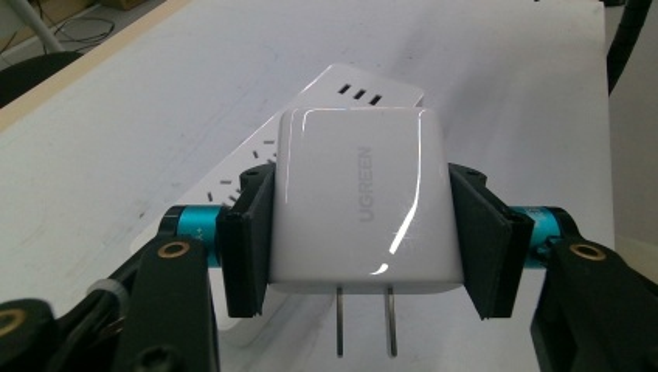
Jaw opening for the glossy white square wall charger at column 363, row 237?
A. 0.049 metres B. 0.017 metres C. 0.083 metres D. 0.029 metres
A. 0.049 metres
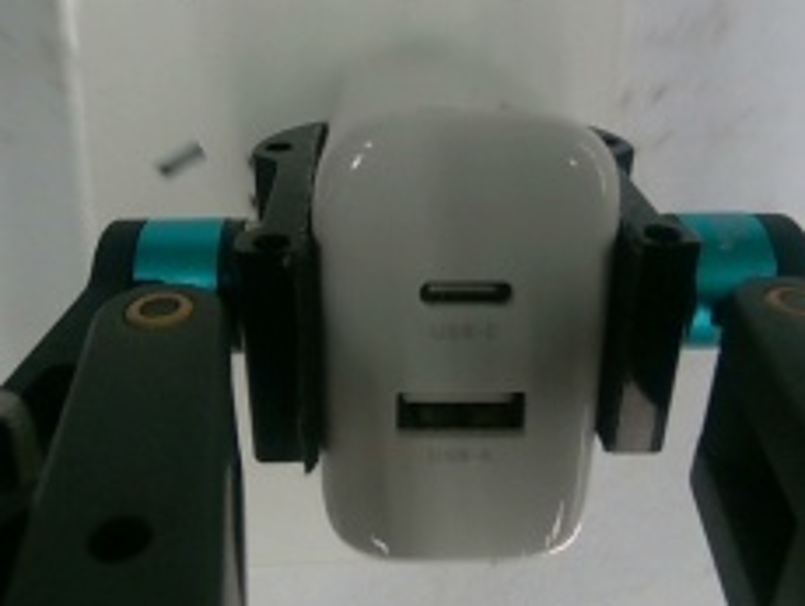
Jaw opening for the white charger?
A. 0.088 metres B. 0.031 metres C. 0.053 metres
B. 0.031 metres
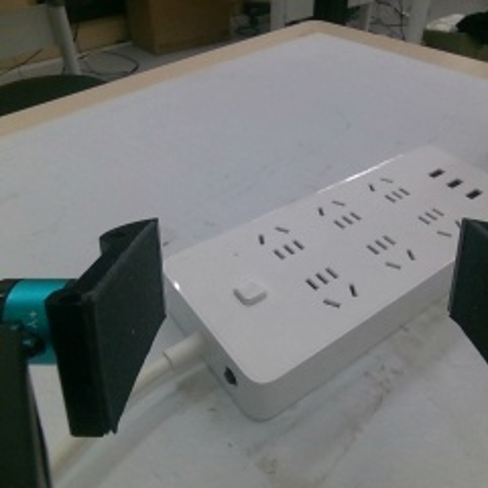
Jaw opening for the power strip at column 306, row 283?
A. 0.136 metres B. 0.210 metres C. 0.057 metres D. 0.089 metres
D. 0.089 metres
